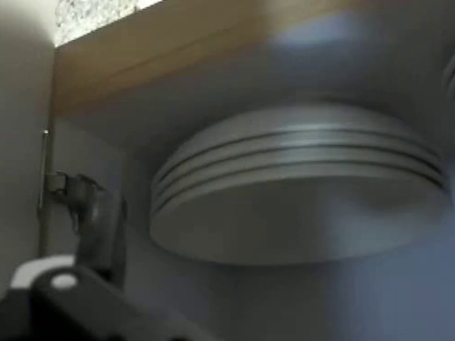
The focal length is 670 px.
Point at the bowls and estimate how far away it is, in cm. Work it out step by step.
Location: (298, 188)
Edges: (150, 196), (444, 172)
Span in pixels = √((444 - 150)² + (196 - 172)²) = 295 px
Physical span ≈ 21.6 cm
Depth = focal length · physical span / span in pixels = 670 · 21.6 / 295 = 49.1 cm
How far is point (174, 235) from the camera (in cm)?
53.2
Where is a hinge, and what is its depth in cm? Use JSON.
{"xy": [93, 215], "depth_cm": 14.4}
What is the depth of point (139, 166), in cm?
56.3
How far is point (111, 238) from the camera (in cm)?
13.3
